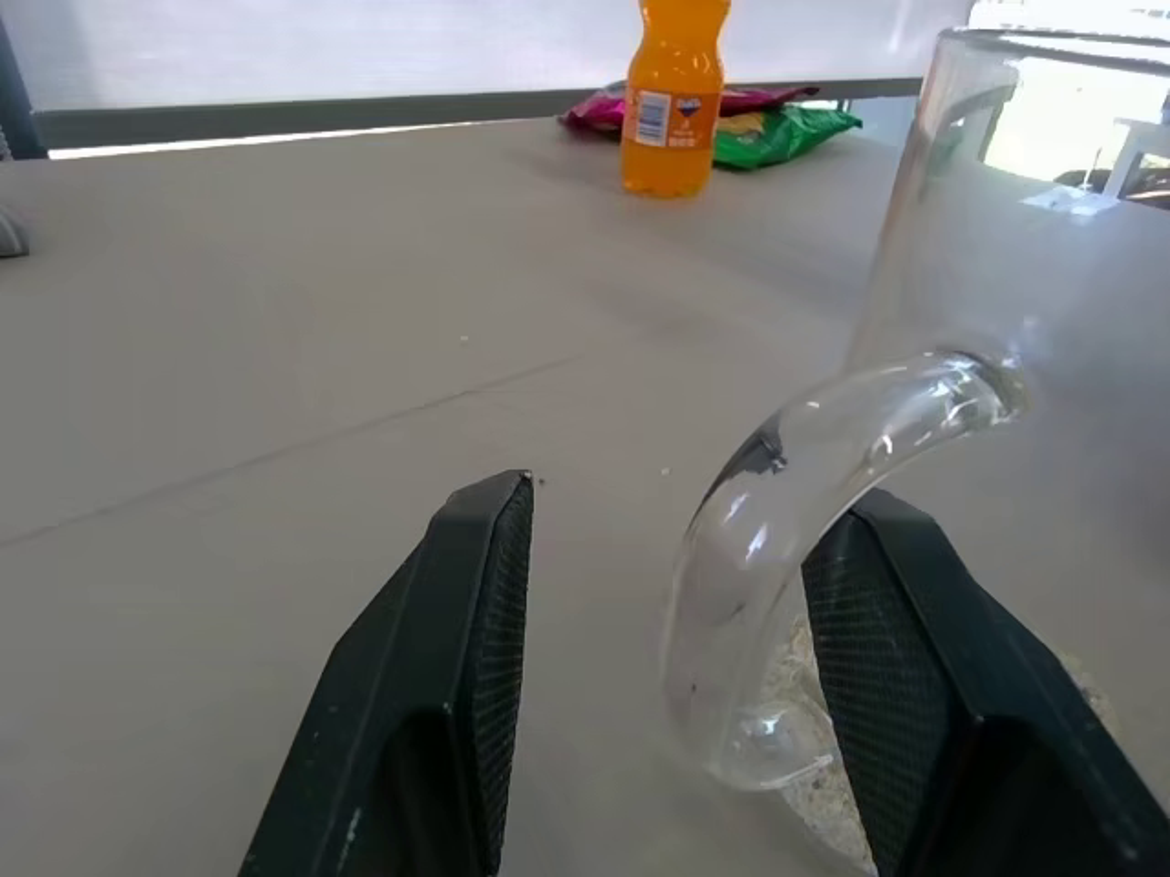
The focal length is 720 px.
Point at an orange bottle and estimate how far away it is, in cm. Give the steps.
Location: (677, 72)
Edges: (628, 92), (719, 100)
Span in the image = √((719 − 628)² + (100 − 92)²) = 91 px
Actual span ≈ 5.9 cm
Depth = focal length × actual span / span in the image = 720 × 5.9 / 91 = 46.7 cm
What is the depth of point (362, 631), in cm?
6.7
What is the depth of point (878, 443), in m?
0.085
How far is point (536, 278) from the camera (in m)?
0.354
